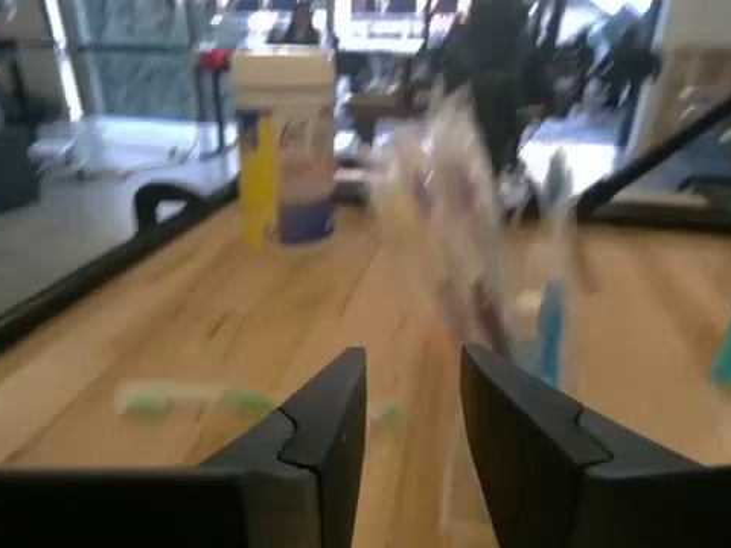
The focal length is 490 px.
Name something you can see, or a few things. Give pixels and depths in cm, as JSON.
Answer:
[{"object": "pale green toothbrush", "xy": [148, 401], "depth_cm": 34.1}]

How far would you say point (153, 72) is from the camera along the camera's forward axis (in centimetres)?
471.8

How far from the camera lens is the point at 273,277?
0.52m

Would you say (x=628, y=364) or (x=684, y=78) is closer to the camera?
(x=628, y=364)

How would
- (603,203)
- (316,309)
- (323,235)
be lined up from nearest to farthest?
(316,309) → (323,235) → (603,203)

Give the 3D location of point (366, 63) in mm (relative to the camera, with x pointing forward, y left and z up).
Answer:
(3860, -7, 1646)

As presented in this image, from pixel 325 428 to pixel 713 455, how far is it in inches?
13.22

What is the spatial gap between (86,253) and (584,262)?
8.765 ft

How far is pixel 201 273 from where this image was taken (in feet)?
1.73

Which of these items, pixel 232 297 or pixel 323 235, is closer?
pixel 232 297

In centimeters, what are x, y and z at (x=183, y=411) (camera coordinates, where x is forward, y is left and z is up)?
(33.2, 12.2, -9.3)

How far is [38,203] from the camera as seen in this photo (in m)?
3.31

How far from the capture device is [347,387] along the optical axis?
0.08 metres

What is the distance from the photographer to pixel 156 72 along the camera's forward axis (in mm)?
4710

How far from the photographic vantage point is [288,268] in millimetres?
537

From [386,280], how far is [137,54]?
512.8 cm

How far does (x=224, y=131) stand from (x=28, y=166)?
5.990ft

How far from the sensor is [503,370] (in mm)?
91
